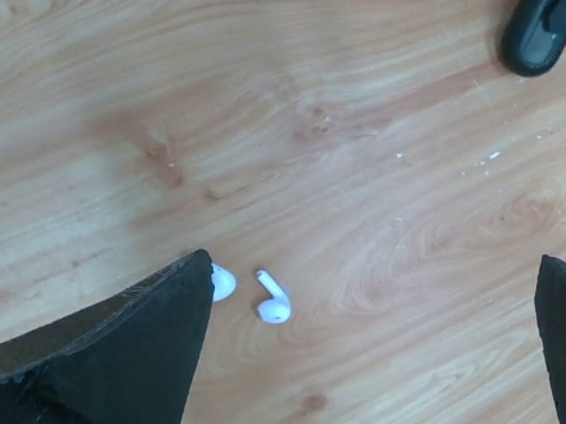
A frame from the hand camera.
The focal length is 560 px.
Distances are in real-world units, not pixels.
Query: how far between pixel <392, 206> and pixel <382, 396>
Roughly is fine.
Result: about 12 cm
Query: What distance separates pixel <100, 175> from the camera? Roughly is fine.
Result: about 31 cm
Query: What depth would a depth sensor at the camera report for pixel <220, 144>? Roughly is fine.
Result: about 32 cm
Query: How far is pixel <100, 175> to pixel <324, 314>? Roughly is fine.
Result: about 15 cm
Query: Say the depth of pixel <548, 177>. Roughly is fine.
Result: about 37 cm
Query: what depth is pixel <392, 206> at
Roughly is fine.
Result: about 35 cm
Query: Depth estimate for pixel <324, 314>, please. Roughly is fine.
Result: about 34 cm
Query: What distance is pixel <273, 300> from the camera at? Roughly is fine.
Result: about 33 cm
